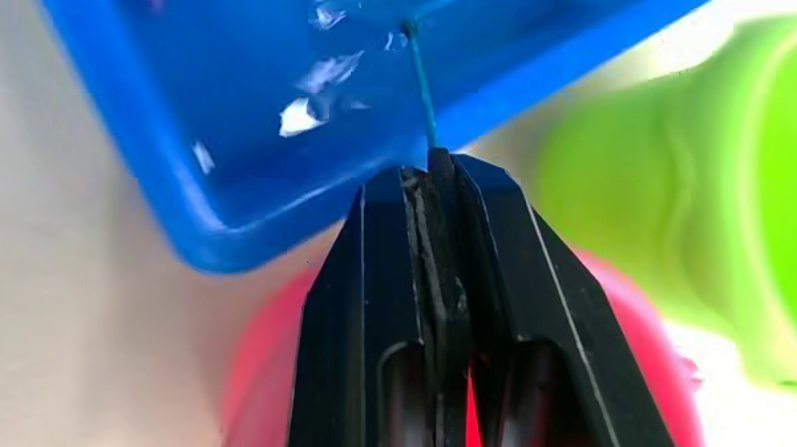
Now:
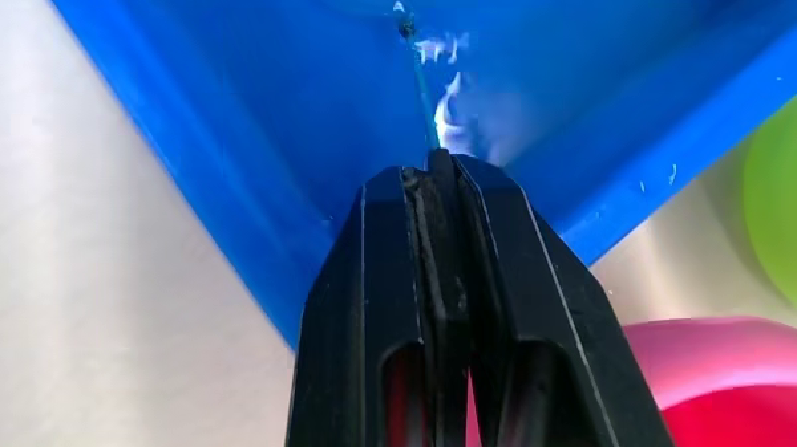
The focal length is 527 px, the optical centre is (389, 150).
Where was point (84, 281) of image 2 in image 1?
out of view
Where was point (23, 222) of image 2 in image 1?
out of view
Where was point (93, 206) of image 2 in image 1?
out of view
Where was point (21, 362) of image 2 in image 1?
out of view
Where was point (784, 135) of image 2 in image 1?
[570, 136]
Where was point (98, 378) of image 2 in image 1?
out of view
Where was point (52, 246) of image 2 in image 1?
out of view
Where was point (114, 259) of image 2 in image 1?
out of view
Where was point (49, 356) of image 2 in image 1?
out of view
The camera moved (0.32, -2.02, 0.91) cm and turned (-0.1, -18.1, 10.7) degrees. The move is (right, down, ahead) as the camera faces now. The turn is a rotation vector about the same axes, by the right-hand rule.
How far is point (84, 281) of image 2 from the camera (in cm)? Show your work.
Match in image 1: out of view, so can't triangulate
Estimated depth ≈ 15.9 cm
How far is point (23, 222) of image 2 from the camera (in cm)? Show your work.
Match in image 1: out of view, so can't triangulate
Estimated depth ≈ 16.0 cm
